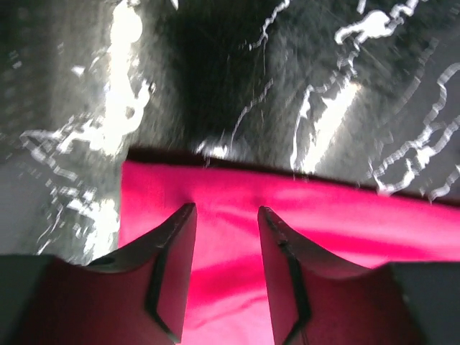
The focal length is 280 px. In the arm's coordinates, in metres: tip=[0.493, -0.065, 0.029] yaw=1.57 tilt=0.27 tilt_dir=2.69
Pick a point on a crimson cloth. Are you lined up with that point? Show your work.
Crimson cloth: at (371, 229)
Spot straight below the gripper: (227, 210)
Gap right in the image ≈ 0.085 m
Gap up in the image ≈ -0.019 m
Image right, in the arm's axes = (cos(yaw), sin(yaw)) = (cos(1.57), sin(1.57)) = (0.001, 1.000)
Image up, in the arm's axes = (-sin(yaw), cos(yaw)) = (-1.000, 0.001)
Move = gap right × image right + gap up × image up = 0.085 × (0.001, 1.000) + (-0.019) × (-1.000, 0.001) = (0.019, 0.085) m
New position = tip + move = (0.493, -0.065) + (0.019, 0.085) = (0.512, 0.020) m
Length of the move = √(0.019² + 0.085²) = 0.087 m
Lined up (within 0.02 m)? 0.087 ≥ 0.02, so no
